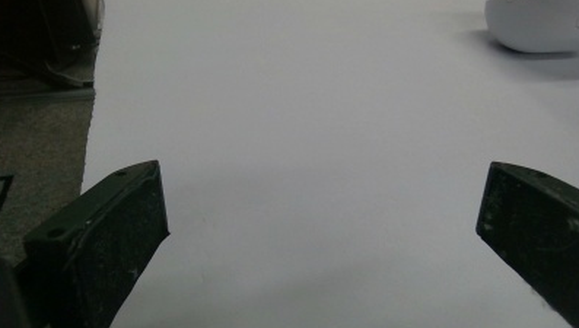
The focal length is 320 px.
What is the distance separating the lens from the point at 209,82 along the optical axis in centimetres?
22.4

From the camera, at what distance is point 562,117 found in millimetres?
239

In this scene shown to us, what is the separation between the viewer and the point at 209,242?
0.470ft

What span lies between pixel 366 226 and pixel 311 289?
0.04m

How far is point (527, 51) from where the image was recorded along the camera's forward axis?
0.29 m

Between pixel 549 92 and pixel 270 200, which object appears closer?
pixel 270 200

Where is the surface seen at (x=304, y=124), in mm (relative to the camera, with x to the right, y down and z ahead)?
(9, -25, 203)

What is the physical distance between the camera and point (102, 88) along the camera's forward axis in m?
0.21

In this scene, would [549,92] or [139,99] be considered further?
[549,92]

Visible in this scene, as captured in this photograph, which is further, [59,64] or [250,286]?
[59,64]

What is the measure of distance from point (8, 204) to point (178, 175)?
953 mm

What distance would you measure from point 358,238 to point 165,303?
0.291 ft

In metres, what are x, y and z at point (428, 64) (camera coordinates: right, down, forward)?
(0.119, -0.085, 0.271)

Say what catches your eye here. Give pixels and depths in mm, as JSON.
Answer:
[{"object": "dish", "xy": [540, 25], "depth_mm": 268}]

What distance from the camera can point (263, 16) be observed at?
11.88 inches

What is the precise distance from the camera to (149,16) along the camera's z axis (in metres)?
0.28

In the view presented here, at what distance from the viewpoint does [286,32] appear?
0.931 ft

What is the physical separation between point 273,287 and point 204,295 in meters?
0.03
